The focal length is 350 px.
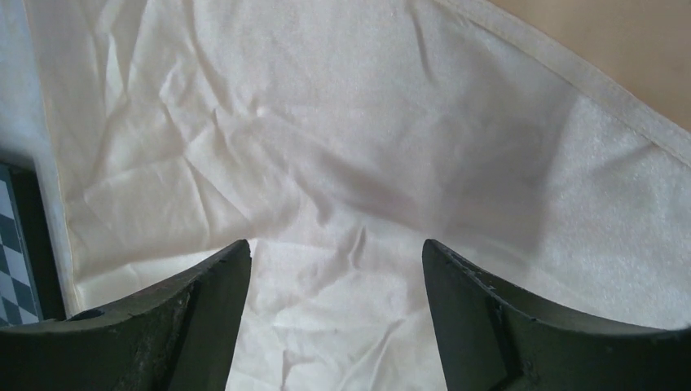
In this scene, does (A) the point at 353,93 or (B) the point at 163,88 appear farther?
(B) the point at 163,88

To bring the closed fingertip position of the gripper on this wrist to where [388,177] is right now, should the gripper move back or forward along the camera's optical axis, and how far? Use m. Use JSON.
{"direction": "forward", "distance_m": 0.018}

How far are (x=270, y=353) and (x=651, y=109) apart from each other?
0.777 ft

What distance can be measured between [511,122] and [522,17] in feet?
0.124

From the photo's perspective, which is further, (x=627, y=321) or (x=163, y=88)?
(x=163, y=88)

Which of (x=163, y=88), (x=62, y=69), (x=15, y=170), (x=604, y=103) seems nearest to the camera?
(x=604, y=103)

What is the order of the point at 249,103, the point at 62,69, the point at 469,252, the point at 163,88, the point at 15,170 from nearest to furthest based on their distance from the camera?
the point at 469,252 < the point at 249,103 < the point at 163,88 < the point at 62,69 < the point at 15,170

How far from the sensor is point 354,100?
0.165 metres

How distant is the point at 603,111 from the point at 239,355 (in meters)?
0.257

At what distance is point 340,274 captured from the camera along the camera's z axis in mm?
194

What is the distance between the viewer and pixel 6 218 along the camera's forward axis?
325 millimetres

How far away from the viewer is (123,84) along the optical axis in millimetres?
236

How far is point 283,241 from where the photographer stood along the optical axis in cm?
20.7

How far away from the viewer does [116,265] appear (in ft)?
0.979

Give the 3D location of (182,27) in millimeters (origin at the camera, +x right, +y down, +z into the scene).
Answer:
(-93, -98, 200)

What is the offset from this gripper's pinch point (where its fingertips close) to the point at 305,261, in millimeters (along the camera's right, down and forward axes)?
(-19, 16, 54)

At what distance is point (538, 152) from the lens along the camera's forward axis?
0.448ft

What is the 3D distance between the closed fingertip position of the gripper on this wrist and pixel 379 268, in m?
0.043

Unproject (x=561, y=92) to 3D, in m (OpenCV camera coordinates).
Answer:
(0.079, -0.039, 0.128)

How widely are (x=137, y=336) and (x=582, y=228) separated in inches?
5.91

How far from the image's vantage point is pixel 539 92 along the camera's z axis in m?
0.132

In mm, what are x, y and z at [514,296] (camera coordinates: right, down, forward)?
(42, 25, 87)

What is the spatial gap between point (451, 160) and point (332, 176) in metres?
0.060

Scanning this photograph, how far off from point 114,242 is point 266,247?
163 mm

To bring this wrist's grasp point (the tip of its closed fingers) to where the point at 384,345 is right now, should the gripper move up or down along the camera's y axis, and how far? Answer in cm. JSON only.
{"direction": "down", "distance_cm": 6.1}

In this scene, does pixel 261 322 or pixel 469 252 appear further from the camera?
pixel 261 322

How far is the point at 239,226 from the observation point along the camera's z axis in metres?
0.220
